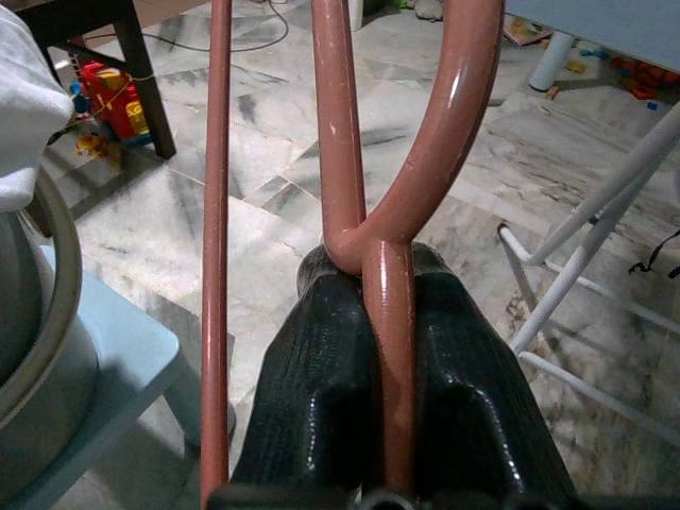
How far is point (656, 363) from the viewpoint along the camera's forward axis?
0.860m

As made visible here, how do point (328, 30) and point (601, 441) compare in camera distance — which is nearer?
point (328, 30)

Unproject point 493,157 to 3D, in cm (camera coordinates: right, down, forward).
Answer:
(44.3, -26.8, 125.6)

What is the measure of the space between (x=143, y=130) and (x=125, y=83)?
119mm

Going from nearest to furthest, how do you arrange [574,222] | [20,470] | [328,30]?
[328,30], [20,470], [574,222]

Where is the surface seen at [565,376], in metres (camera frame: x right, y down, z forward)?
(0.359, 0.202, 0.689)

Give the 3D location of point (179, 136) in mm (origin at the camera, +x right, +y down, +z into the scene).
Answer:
(-447, -314, 1197)

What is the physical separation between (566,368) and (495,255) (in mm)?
287

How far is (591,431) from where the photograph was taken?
2.516 feet

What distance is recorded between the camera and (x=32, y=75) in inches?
11.10

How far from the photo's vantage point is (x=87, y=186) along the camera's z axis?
104.7 centimetres

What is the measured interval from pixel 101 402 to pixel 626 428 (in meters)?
0.845

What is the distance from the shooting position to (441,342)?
0.197ft

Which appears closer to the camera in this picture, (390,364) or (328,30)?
(390,364)

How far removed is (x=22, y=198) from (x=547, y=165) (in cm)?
129.8

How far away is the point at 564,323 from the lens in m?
0.898

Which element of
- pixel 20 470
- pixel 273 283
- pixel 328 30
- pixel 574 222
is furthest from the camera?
pixel 273 283

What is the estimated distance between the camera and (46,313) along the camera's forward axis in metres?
0.333

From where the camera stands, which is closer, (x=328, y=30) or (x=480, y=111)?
(x=480, y=111)

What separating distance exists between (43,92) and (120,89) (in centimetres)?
90.5

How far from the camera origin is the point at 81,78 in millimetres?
1023

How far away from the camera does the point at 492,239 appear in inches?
41.01

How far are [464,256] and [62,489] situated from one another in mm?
832
